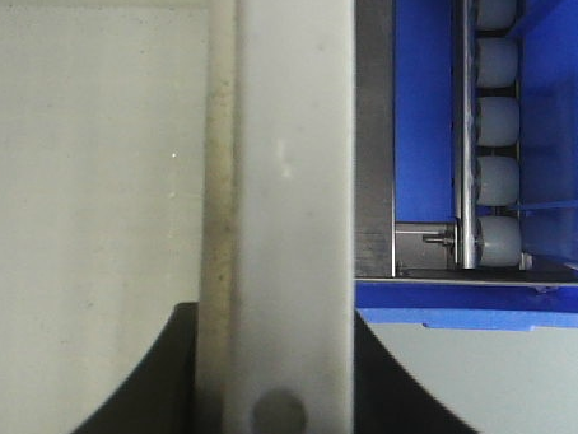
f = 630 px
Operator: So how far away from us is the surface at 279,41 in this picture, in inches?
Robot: That's 2.9 in.
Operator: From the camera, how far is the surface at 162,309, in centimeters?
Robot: Maybe 29.7 cm.
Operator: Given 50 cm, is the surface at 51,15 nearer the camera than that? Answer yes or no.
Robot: yes
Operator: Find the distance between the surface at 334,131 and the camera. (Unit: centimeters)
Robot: About 7.3 cm from the camera.
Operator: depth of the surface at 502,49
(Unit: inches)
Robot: Roughly 14.9 in.
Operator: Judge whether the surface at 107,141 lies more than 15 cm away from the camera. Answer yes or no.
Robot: yes
